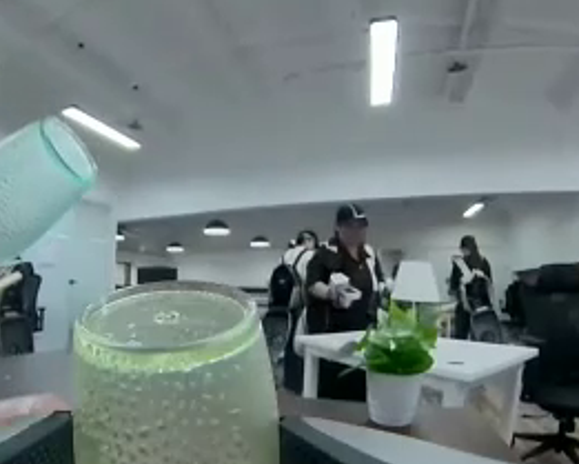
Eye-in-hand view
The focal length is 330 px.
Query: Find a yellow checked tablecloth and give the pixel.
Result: I don't see the yellow checked tablecloth anywhere in the frame.
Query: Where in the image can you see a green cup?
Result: (x=174, y=447)
